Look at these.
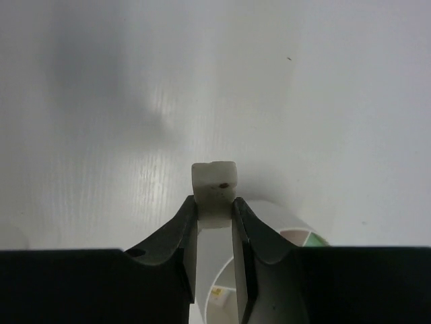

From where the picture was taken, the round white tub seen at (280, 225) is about 253 mm away.
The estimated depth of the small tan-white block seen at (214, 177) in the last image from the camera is 135 mm.
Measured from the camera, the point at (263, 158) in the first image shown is 315 mm away.
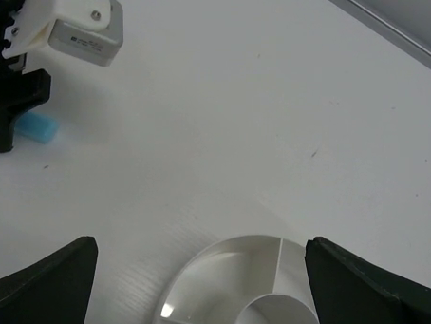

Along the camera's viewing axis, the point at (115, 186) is 353 mm out.
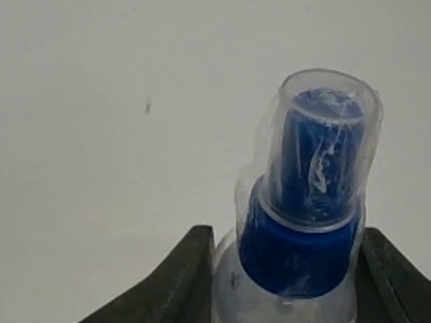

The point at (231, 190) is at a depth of 390 mm.
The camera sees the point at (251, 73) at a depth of 431 mm.
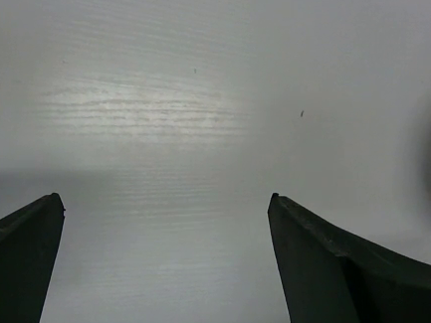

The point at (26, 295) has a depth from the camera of 111 mm.
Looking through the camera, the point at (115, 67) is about 244 mm away.
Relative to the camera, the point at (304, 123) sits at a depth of 323 mm.
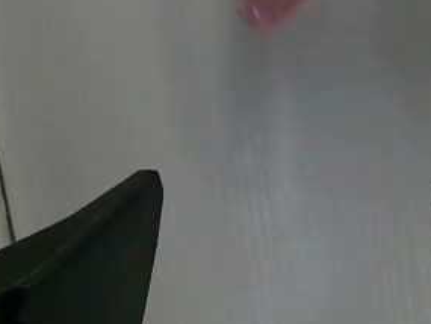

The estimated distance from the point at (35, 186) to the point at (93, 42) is 78 mm.
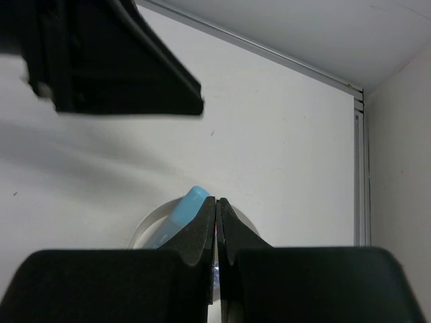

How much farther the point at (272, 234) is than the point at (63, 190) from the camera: 59 mm.
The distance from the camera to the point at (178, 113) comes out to 179 mm.
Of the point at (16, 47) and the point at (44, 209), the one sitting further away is the point at (44, 209).
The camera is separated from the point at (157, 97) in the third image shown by 412 mm.
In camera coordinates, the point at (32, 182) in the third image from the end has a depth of 227 mm.
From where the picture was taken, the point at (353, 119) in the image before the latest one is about 228 mm away.
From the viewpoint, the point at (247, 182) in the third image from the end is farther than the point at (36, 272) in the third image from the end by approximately 182 mm.
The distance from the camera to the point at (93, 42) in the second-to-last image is 272 mm.
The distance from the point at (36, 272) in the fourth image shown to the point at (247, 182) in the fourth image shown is 200 mm.
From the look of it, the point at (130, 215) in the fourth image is 259 mm from the camera.
